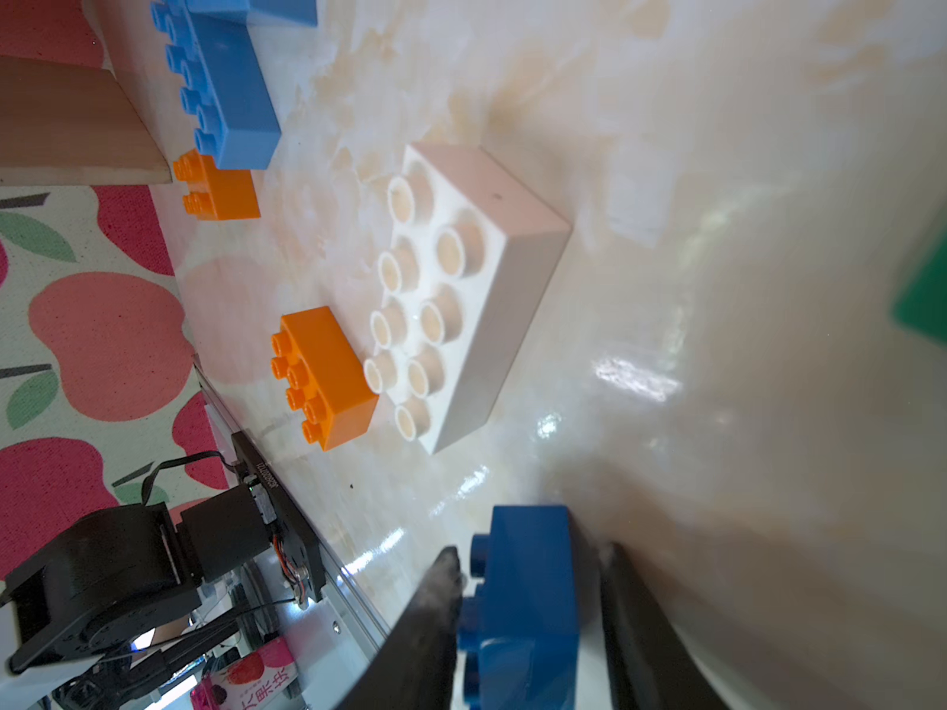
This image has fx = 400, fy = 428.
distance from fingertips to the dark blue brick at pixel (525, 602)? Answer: approximately 0.014 m
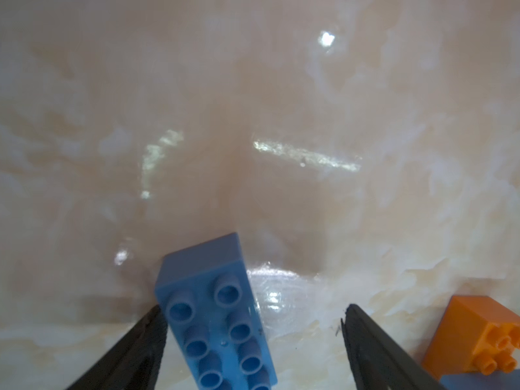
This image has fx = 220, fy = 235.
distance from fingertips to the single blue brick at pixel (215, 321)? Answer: approximately 0.023 m
